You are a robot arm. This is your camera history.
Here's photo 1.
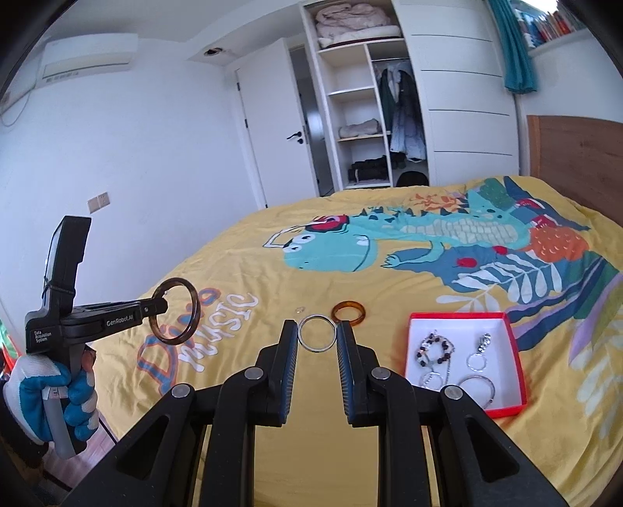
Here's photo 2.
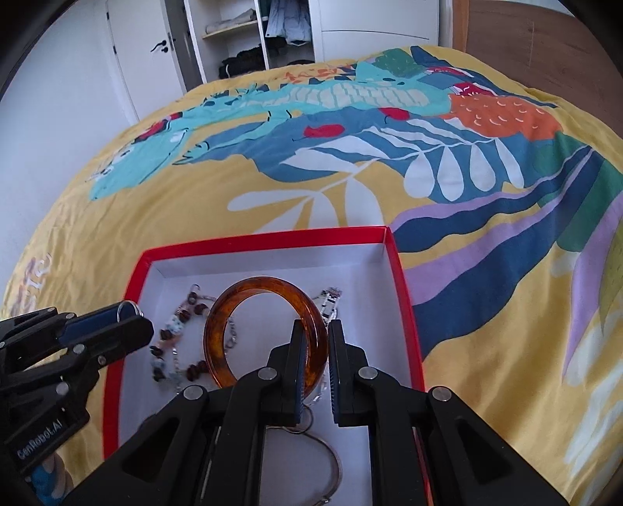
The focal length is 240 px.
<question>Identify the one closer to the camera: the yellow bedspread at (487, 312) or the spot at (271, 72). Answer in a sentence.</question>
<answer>The yellow bedspread at (487, 312) sits closer.</answer>
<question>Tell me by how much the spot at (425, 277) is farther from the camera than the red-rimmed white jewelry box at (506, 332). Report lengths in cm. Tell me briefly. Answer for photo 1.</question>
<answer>Roughly 22.8 centimetres farther from the camera.</answer>
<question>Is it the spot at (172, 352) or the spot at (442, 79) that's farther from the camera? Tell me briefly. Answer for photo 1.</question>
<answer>The spot at (442, 79), by depth.</answer>
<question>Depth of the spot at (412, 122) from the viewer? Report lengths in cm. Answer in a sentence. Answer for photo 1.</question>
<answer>I'd say 135.0 centimetres.</answer>
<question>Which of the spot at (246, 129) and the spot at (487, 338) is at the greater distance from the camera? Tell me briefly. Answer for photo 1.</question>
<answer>Looks like the spot at (246, 129).</answer>
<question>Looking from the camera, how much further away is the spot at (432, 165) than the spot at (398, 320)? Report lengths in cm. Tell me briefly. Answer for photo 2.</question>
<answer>10.7 centimetres more distance.</answer>
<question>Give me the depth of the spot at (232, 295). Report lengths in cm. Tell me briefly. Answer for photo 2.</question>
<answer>Estimated at 13.3 centimetres.</answer>
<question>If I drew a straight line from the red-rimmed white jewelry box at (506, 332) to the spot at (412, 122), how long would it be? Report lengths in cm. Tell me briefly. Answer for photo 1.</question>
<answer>Around 153.4 centimetres.</answer>
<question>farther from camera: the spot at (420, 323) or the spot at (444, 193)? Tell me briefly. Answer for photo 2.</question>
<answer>Farther: the spot at (444, 193)</answer>
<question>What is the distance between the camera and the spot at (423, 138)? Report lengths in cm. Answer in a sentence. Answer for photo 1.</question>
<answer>Its depth is about 136.2 centimetres.</answer>
